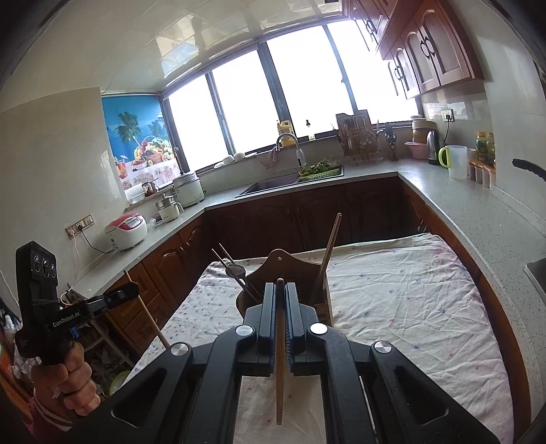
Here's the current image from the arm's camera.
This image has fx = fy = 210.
The estimated depth of pixel (235, 180) from the camera is 80.2 inches.
Taking depth into account, pixel (263, 61) and pixel (315, 399) are 93.2 inches apart.
The camera sees pixel (380, 242) at a depth of 22.1 inches.
Checking pixel (421, 345) against pixel (403, 271), the farther from the camera turns out to be pixel (403, 271).
